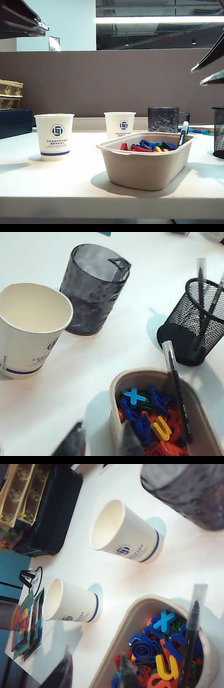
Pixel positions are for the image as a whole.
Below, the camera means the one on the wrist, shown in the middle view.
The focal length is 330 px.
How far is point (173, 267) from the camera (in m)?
0.691
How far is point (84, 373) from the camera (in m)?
0.398
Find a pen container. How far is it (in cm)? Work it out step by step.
Position in the image: (199, 320)
Opposite edges: (177, 303), (219, 340)
Size in the image = sqrt((219 - 177)**2 + (340 - 303)**2) = 56 px
Real size ~ 7.6 cm
Depth = focal length * real size / size in the image = 330 * 7.6 / 56 = 44.8 cm
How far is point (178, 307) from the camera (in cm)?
46.4
